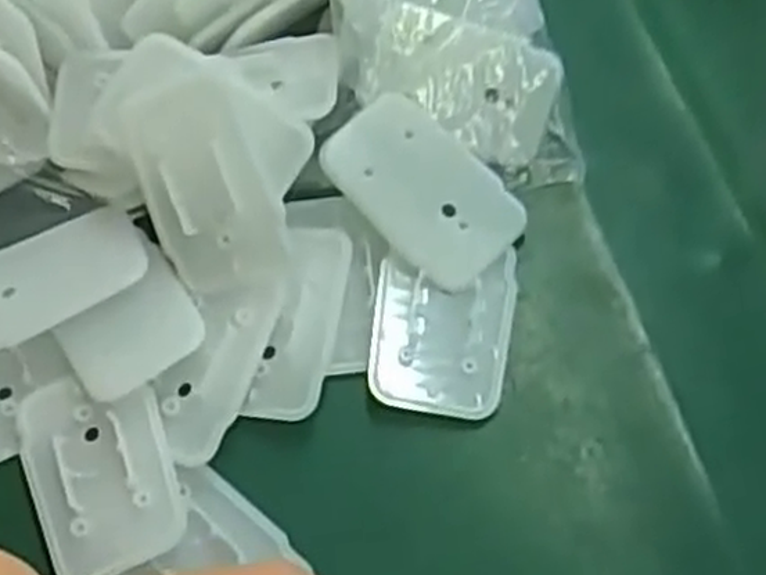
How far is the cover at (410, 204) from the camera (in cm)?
35.5
